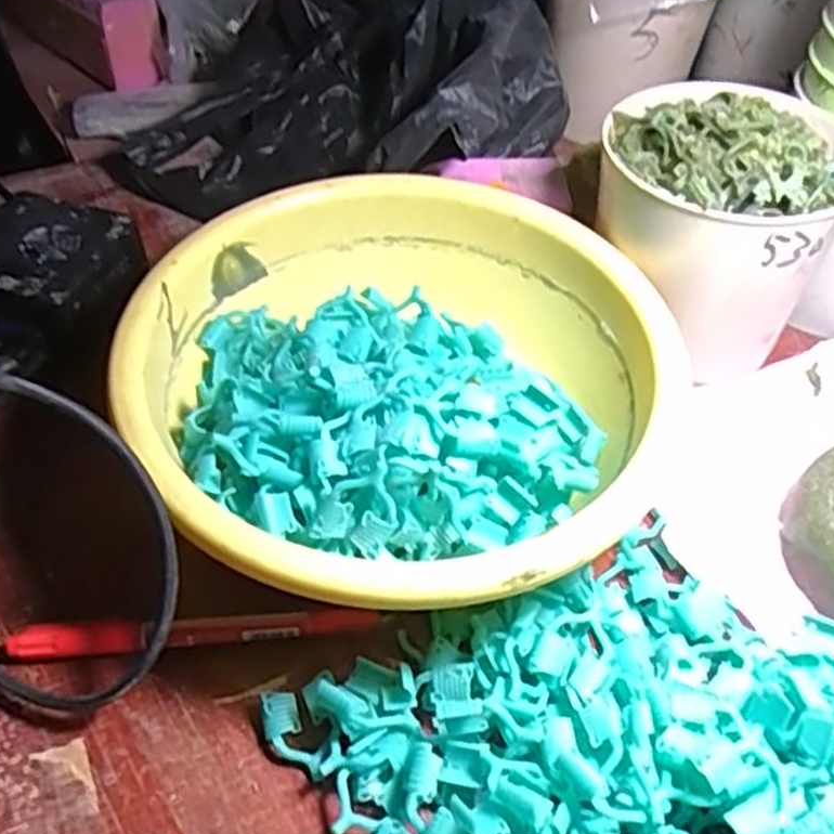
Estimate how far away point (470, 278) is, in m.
0.331
